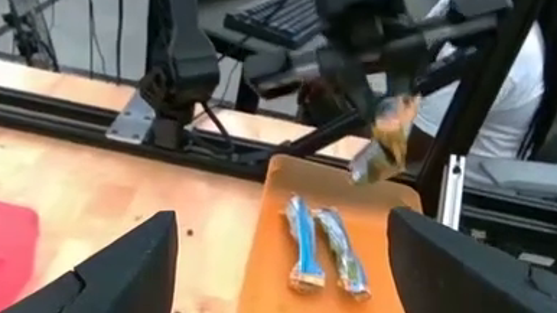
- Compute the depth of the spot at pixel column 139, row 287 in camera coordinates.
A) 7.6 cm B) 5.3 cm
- A) 7.6 cm
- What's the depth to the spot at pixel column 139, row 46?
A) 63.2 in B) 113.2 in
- B) 113.2 in
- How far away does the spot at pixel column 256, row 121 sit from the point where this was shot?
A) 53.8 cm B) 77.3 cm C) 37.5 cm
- B) 77.3 cm
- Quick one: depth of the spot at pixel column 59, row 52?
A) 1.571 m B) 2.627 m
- B) 2.627 m
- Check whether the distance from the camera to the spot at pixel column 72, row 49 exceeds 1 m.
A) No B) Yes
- B) Yes
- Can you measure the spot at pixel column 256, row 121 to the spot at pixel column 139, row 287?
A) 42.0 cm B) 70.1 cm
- B) 70.1 cm
